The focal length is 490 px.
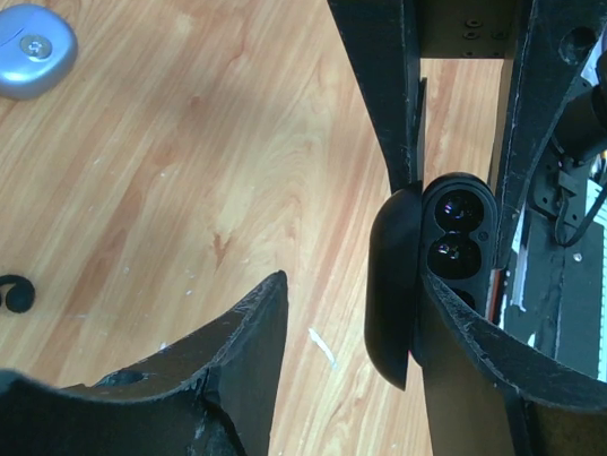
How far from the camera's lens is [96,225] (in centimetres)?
32.1

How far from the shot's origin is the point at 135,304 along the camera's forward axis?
0.315 meters

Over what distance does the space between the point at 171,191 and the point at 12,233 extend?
0.093 metres

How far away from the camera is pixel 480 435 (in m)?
0.075

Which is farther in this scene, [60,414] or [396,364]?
[396,364]

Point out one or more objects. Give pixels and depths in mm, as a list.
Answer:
- closed silver-lilac case (22, 50): 310 mm

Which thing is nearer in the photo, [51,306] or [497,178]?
[497,178]

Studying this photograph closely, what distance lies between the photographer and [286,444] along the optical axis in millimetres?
319

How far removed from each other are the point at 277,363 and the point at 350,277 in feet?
0.799

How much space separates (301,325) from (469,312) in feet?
0.810

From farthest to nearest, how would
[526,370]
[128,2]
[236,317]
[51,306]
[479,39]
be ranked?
[128,2]
[51,306]
[479,39]
[236,317]
[526,370]

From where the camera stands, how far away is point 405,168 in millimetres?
150

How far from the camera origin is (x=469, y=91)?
475mm

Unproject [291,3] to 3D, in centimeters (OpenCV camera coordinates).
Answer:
(-1.0, -19.5, 42.8)

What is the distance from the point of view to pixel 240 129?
14.75 inches

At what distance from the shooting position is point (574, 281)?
446 mm

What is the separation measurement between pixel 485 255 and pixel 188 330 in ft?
0.742

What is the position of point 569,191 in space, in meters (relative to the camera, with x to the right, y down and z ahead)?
(0.268, -0.037, 0.467)
